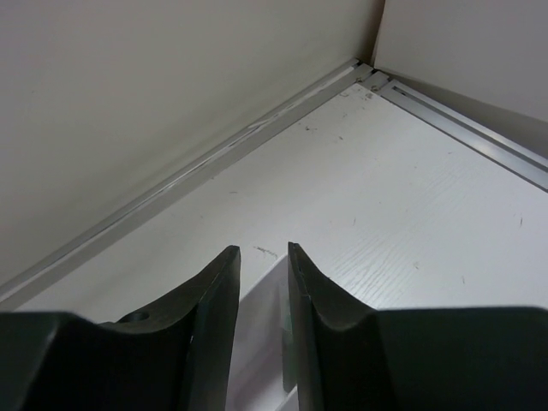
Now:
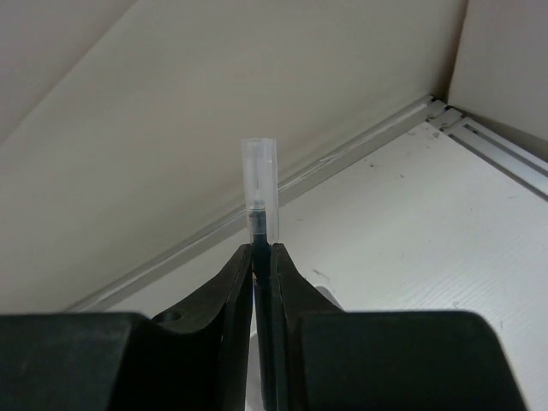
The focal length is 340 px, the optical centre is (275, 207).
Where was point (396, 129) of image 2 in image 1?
[327, 92]
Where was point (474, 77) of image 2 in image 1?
[401, 36]
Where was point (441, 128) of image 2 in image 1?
[372, 90]
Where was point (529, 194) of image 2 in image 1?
[465, 149]
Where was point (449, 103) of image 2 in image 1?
[375, 66]
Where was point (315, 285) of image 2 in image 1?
[261, 265]
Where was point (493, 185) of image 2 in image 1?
[431, 142]
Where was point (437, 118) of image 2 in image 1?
[365, 81]
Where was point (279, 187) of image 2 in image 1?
[204, 159]
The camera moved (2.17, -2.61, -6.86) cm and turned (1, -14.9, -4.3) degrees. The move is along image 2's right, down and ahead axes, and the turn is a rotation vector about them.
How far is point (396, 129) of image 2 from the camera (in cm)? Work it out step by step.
Match in image 1: (327, 92)
Lens distortion: small
Corrected for the turn = (327, 92) rotated by (-1, 14.9, 4.3) degrees = (432, 98)
Parallax in x = 432 − 396 = 36 px
Pixels from centre = 432 − 275 = 157 px
Depth = (focal length × move right − pixels from centre × move ahead) ÷ parallax = (340 × 2.17 − 157 × (-6.86)) ÷ 36 = (737.8 − (-1077.02)) ÷ 36 = 1814.82 ÷ 36 = 50.4 cm
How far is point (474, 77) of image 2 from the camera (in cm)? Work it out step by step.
Match in image 1: (401, 36)
Lens distortion: small
Corrected for the turn = (401, 36) rotated by (-1, 14.9, 4.3) degrees = (528, 33)
Parallax in x = 528 − 474 = 54 px
Pixels from centre = 528 − 275 = 253 px
Depth = (focal length × move right − pixels from centre × move ahead) ÷ parallax = (340 × 2.17 − 253 × (-6.86)) ÷ 54 = (737.8 − (-1735.58)) ÷ 54 = 2473.38 ÷ 54 = 45.8 cm
